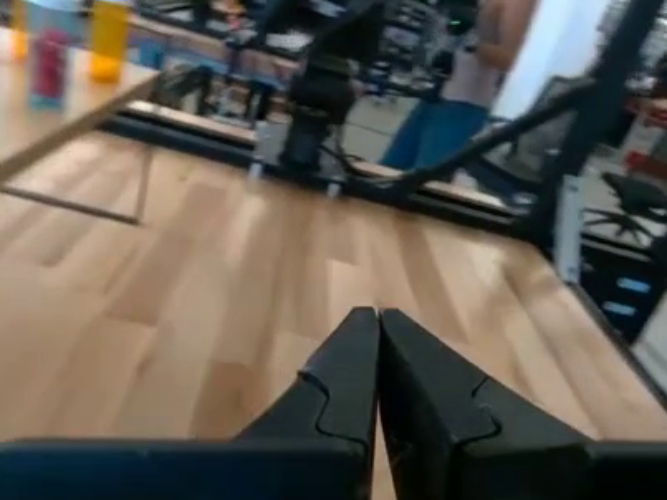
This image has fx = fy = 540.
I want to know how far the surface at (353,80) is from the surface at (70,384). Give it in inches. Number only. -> 20.1
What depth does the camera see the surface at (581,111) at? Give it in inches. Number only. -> 27.8
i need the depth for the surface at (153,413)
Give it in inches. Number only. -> 12.8
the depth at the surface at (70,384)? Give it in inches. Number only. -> 12.8
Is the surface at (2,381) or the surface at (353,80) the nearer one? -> surface at (2,381)
